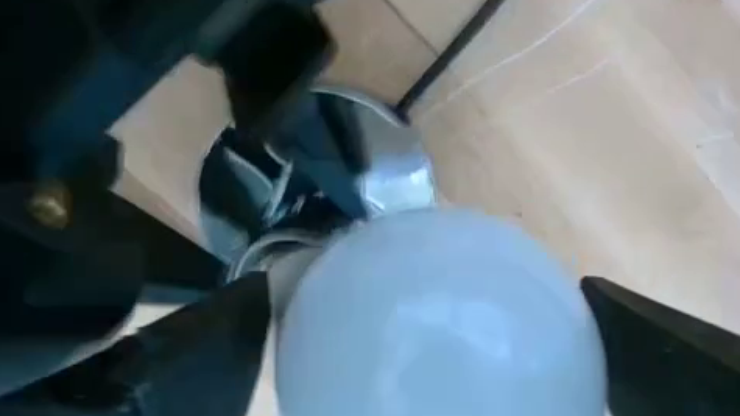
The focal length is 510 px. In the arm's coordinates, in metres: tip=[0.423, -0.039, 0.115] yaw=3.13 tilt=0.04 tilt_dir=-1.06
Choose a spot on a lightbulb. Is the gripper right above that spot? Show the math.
Lightbulb: at (438, 348)
Going straight down, the gripper lands at: (427, 295)
Offset right in the image ≈ 0.000 m
Offset up in the image ≈ 0.005 m (as if seen from straight overhead; perspective puts the point's pixel below the landing spot)
Image right, in the arm's axes = (cos(yaw), sin(yaw)) = (cos(3.13), sin(3.13)) = (-1.000, 0.012)
Image up, in the arm's axes = (-sin(yaw), cos(yaw)) = (-0.012, -1.000)
Move = offset right × image right + offset up × image up = 0.000 × (-1.000, 0.012) + 0.005 × (-0.012, -1.000) = (0.000, -0.005) m
New position = tip + move = (0.423, -0.039) + (0.000, -0.005) = (0.423, -0.044) m
Length of the move = √(0.000² + (-0.005)²) = 0.005 m
Lined up (within 0.02 m)? 0.005 < 0.02, so yes
